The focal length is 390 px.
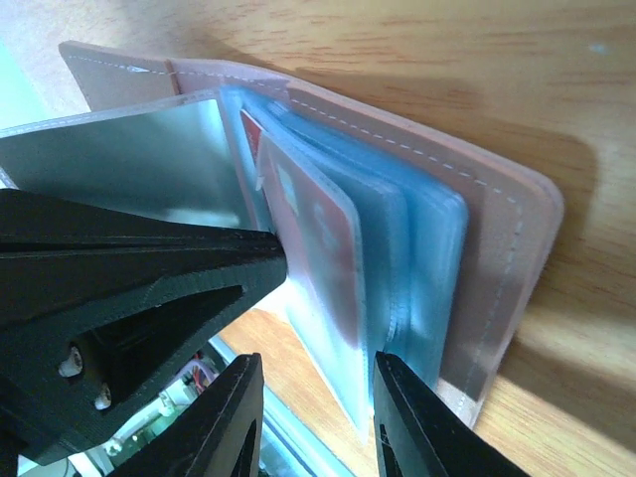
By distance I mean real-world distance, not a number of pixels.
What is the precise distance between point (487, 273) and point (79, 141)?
0.10m

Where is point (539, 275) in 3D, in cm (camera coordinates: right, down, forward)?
(3.6, 0.7, 6.3)

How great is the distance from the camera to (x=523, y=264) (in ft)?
0.20

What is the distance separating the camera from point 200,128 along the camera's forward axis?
0.11m

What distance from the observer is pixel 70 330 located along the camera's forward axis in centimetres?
8.4

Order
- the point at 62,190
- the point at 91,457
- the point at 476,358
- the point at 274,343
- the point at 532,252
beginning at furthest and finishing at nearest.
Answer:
the point at 91,457, the point at 274,343, the point at 62,190, the point at 476,358, the point at 532,252

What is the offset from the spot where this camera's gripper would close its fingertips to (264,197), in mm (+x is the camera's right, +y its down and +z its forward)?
(-16, -45, 21)

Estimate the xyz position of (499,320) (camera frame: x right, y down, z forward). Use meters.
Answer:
(0.034, 0.016, 0.073)

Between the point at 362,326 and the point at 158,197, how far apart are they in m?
0.07

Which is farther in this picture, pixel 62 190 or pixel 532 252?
pixel 62 190

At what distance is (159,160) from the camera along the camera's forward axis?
0.11 m

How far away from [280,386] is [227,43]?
236 millimetres

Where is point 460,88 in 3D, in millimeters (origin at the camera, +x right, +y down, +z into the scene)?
(21, -22, 57)

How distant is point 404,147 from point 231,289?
0.241ft

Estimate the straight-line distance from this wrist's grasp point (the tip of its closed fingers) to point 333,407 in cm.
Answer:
12.1

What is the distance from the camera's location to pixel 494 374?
0.08 metres

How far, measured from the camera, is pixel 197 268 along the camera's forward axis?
0.332 feet

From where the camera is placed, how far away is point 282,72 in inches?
3.44

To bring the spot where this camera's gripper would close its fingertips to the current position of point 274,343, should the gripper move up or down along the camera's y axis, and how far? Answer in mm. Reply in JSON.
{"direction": "down", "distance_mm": 28}

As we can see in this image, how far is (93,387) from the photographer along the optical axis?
102 millimetres

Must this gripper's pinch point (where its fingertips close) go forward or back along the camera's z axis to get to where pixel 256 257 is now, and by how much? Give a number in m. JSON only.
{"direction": "forward", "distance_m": 0.019}

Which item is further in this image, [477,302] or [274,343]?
[274,343]

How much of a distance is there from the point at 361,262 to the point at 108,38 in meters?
0.16

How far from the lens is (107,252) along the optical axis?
0.10 metres

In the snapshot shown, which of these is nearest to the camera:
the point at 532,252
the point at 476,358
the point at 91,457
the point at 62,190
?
the point at 532,252

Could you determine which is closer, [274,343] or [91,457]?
[274,343]

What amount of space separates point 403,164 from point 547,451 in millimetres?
72
